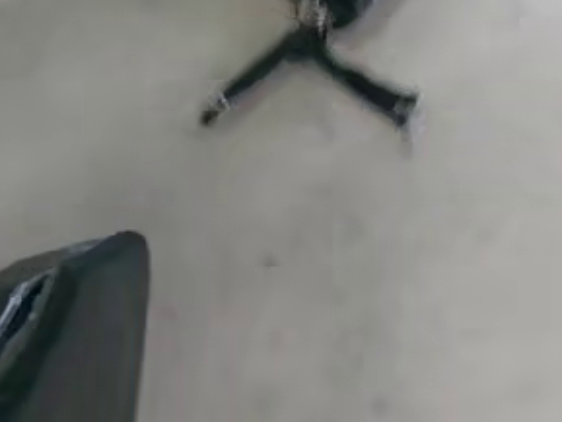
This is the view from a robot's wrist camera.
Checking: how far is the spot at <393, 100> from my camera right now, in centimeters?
Around 19.5 cm.
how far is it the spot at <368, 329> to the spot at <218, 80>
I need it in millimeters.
Around 77 mm.
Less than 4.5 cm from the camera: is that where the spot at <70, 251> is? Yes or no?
No.
